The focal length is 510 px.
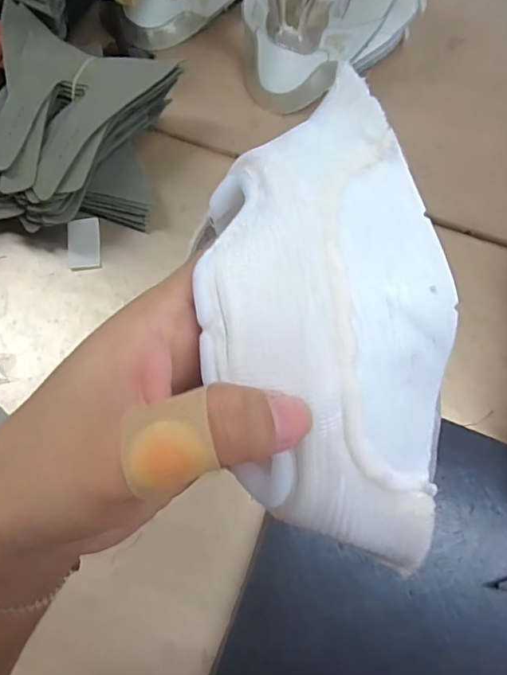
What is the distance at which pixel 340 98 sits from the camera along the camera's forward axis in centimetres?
18.8

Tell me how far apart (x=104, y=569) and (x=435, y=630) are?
0.257 m

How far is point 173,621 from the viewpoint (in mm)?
403

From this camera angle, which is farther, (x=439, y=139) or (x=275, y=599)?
(x=439, y=139)

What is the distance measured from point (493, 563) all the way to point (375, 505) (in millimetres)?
309

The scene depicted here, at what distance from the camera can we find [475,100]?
0.588m

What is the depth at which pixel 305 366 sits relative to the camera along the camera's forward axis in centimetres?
15.0

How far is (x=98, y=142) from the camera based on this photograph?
0.460 metres

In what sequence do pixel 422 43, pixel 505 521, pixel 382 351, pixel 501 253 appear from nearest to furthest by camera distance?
1. pixel 382 351
2. pixel 505 521
3. pixel 501 253
4. pixel 422 43

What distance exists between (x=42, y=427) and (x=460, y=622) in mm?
383

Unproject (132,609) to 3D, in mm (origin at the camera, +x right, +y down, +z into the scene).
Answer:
(-95, 213, 404)

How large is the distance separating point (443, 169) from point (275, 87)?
20.1 cm

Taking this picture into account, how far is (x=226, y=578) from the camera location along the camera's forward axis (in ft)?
1.348

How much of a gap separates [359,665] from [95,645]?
19.8cm

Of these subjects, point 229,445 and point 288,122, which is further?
point 288,122

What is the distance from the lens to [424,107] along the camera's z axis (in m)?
0.575

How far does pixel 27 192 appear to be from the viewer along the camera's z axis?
17.64 inches

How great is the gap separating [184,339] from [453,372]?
391 millimetres

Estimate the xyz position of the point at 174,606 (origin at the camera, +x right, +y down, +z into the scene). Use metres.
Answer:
(-0.062, 0.212, 0.406)

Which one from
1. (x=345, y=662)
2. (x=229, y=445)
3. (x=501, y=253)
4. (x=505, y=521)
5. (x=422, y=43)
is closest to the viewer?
(x=229, y=445)

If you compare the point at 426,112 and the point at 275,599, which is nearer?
the point at 275,599

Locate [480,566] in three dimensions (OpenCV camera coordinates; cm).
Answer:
(17.6, 17.8, 41.0)

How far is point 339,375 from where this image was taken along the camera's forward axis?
152 millimetres
